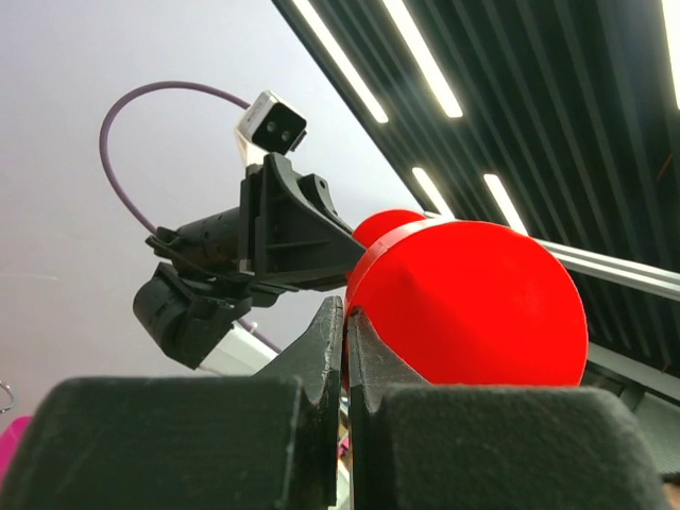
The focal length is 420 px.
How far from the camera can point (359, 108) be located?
3.32m

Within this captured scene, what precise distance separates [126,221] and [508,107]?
6.922 feet

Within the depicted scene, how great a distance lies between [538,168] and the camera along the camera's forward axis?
249.1 centimetres

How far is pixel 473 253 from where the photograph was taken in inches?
6.13

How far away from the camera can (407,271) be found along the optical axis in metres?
0.16

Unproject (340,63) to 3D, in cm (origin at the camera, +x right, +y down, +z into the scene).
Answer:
(-4.2, -139.0, 293.5)

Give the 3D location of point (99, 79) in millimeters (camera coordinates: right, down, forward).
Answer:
(-379, -275, 628)

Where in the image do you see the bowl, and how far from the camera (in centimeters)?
(478, 308), 16.6 centimeters

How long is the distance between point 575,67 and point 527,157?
0.68 m

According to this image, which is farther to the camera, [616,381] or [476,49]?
[616,381]

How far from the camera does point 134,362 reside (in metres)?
0.77

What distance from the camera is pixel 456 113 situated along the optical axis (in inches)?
99.03

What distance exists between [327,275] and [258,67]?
604 millimetres

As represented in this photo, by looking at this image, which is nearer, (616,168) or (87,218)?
(87,218)

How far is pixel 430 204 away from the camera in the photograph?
3.86m

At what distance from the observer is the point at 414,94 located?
107.00 inches

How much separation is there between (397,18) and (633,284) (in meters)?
2.02

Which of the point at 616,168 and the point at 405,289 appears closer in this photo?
the point at 405,289
